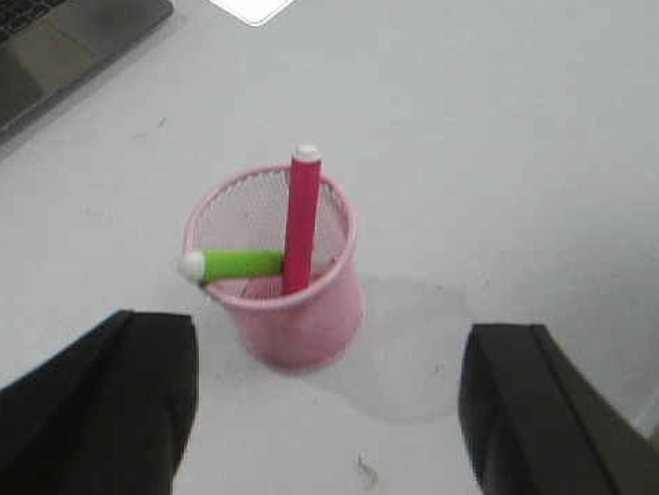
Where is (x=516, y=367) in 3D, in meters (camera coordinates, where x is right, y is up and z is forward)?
(0.027, -0.017, 0.100)

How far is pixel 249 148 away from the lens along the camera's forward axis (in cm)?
50.1

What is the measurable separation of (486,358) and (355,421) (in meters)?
0.297

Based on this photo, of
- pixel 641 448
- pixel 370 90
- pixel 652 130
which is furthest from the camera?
pixel 370 90

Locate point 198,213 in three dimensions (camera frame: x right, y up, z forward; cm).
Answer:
(-6.9, 1.8, 35.5)

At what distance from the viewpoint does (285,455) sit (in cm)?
38.5

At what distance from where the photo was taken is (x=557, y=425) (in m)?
0.088

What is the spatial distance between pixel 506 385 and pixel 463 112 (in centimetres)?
41.8

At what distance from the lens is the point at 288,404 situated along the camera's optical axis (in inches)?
15.70

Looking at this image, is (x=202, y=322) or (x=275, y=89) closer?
(x=202, y=322)

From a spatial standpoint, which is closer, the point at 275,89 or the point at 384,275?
the point at 384,275

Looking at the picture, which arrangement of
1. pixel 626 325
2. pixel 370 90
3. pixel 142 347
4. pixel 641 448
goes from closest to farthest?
pixel 641 448 → pixel 142 347 → pixel 626 325 → pixel 370 90

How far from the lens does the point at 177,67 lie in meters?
0.554

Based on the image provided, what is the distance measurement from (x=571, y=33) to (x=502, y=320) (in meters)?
0.250

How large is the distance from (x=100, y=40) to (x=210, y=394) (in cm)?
33.2

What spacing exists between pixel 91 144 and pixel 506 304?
0.331 m

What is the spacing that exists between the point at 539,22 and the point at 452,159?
150mm

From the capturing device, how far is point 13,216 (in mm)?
497

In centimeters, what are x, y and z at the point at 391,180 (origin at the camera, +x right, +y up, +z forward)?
(4.3, 4.7, 46.9)

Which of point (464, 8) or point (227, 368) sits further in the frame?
point (464, 8)

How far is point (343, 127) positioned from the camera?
499 millimetres

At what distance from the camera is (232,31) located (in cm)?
56.8

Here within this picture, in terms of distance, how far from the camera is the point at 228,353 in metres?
0.419
